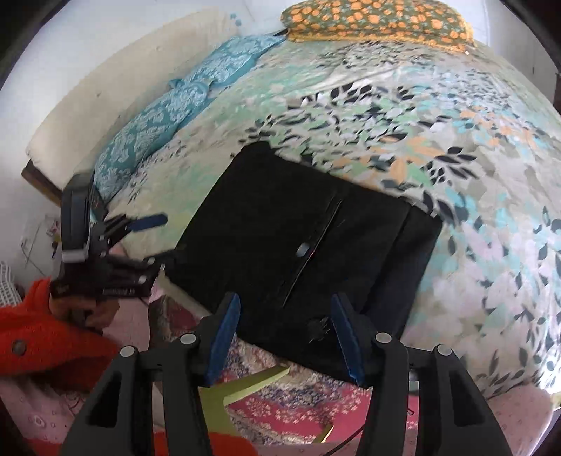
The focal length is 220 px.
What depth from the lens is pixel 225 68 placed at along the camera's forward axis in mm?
752

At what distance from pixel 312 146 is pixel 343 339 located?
0.345m

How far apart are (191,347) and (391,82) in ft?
2.016

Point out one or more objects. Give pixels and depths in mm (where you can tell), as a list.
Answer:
- pants (298, 245): 208 mm
- orange sleeve (46, 344)

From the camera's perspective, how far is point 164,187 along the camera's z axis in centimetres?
47.9

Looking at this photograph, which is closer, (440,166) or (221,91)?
(440,166)

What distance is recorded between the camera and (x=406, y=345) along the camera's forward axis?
0.163 metres

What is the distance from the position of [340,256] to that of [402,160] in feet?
0.666

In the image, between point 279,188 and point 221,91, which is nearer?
point 279,188

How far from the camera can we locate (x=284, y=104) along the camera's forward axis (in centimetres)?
47.9

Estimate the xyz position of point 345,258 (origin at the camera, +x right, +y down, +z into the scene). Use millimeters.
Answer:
(54, 15, 186)

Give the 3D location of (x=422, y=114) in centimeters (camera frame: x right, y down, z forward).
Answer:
(27.0, -24.7, 30.0)

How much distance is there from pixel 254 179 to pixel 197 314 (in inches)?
7.24

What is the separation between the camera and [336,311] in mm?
107

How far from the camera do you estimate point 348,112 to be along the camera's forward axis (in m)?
0.377

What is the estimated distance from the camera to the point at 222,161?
1.394 feet

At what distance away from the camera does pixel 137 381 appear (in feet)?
0.168
